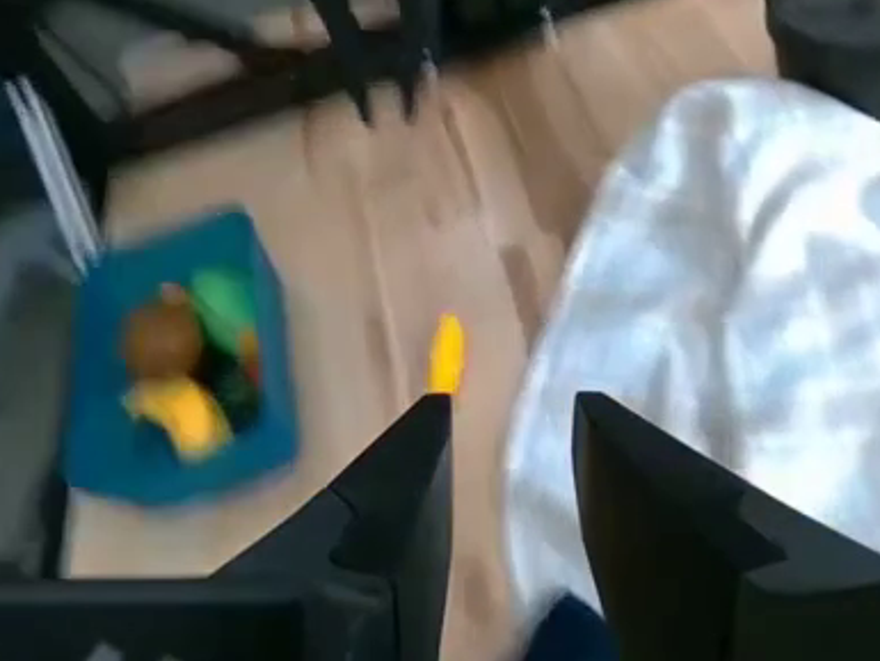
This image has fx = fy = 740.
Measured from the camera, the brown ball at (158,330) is 18.2 in away.
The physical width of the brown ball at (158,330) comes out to 1.8 in.
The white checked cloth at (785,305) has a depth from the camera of 16.5 in.
